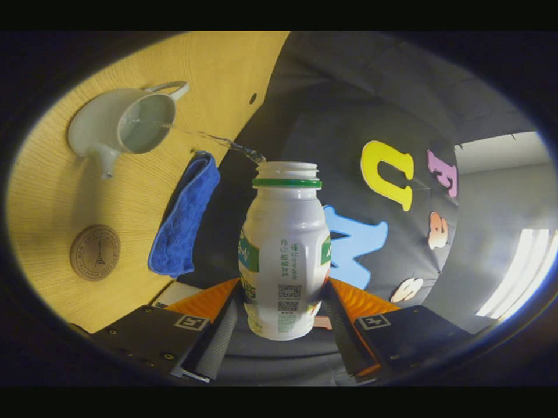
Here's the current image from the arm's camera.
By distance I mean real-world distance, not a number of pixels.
* **distance the spot at x=267, y=228 to the spot at x=374, y=234:** 23 inches
* **depth to the spot at x=374, y=234:** 23 inches
* **the spot at x=408, y=230 depth estimate:** 24 inches
* **more distant: the spot at x=269, y=240 or the spot at x=366, y=169:** the spot at x=366, y=169
* **the spot at x=267, y=228 camera depth:** 4 inches
* **closest between the spot at x=356, y=340 and the spot at x=375, y=207:** the spot at x=356, y=340
